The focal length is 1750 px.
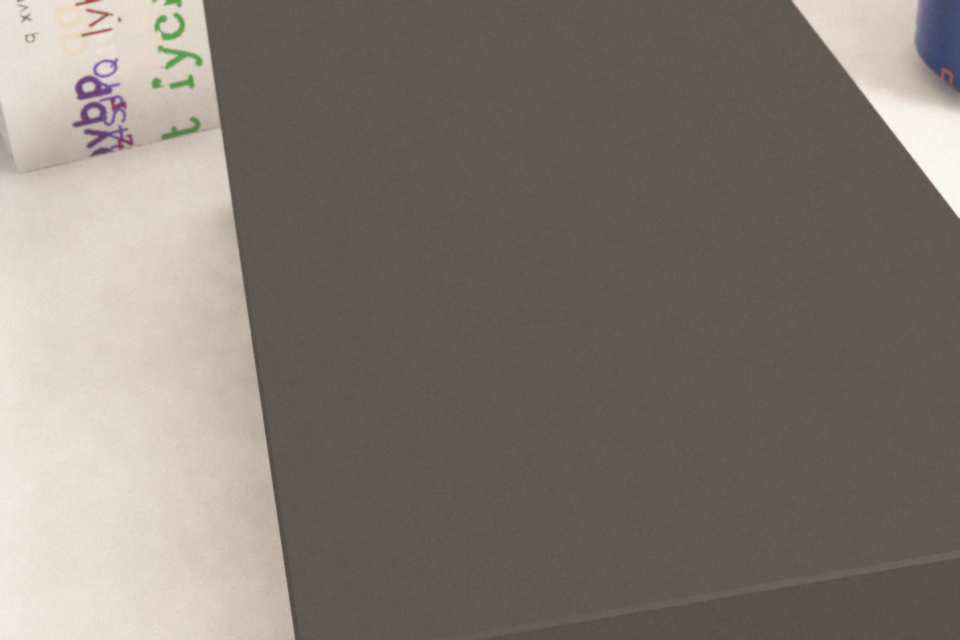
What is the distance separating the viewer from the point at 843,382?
32.4cm

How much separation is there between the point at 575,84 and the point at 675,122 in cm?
3.0

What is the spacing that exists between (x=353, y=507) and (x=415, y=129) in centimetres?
12.9

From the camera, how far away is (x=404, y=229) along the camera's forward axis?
37.2 centimetres

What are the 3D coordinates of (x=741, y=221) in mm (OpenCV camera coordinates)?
(55, -21, 369)

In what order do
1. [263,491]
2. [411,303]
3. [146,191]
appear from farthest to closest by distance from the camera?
[146,191], [263,491], [411,303]

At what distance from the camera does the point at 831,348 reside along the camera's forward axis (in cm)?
33.3

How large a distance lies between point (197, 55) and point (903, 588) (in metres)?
0.310

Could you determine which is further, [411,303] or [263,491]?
[263,491]

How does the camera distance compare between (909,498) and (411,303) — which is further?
(411,303)

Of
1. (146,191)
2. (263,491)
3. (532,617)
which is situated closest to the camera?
(532,617)

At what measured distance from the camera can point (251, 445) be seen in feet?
1.377

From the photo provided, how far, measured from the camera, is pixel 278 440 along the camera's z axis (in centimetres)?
31.7

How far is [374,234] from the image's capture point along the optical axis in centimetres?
37.1

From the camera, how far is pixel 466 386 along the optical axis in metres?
0.328

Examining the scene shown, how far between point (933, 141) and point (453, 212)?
20.3cm

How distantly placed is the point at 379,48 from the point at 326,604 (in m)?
0.193

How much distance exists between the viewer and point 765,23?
0.442 m

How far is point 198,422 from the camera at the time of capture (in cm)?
42.8

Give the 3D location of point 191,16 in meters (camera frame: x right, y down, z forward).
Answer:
(-0.085, -0.090, 0.519)

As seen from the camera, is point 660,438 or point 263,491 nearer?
point 660,438

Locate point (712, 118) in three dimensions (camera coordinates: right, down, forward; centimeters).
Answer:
(5.4, -4.7, 40.5)
